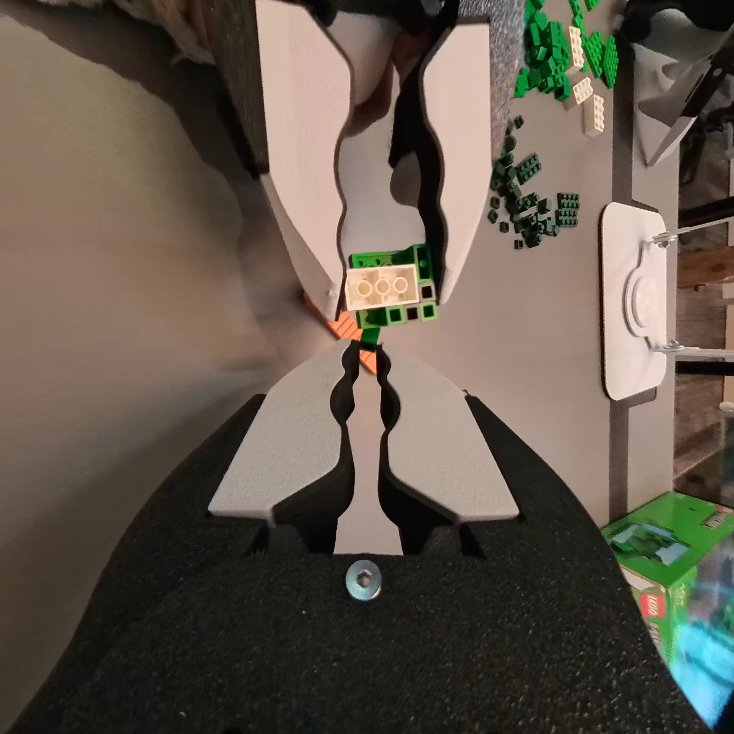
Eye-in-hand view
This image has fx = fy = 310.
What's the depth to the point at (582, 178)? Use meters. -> 0.320 m
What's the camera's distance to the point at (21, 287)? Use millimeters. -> 126 mm
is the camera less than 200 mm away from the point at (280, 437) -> yes
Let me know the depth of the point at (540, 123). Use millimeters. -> 283 mm
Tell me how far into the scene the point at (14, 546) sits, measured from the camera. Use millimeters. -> 127 mm
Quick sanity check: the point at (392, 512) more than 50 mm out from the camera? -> yes
